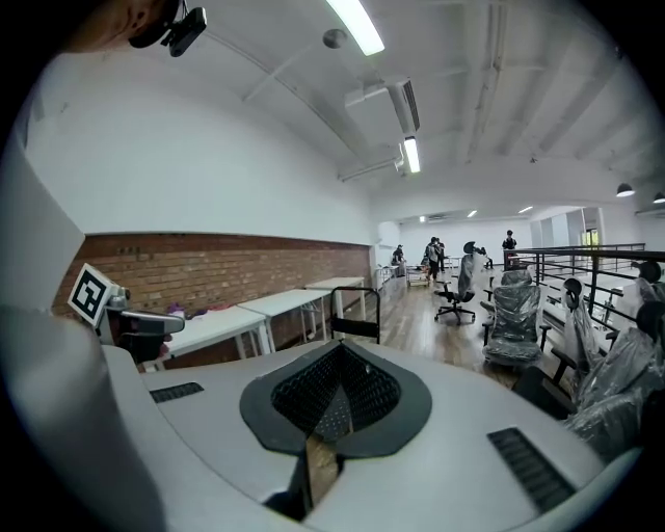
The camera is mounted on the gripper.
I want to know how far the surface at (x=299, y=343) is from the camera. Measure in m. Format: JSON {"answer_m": 2.007}
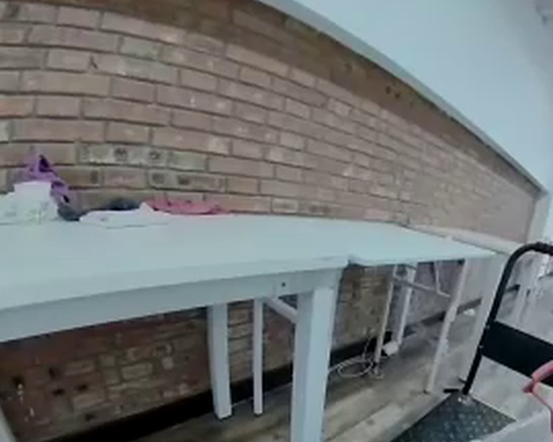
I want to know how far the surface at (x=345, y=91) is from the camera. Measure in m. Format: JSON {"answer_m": 1.239}
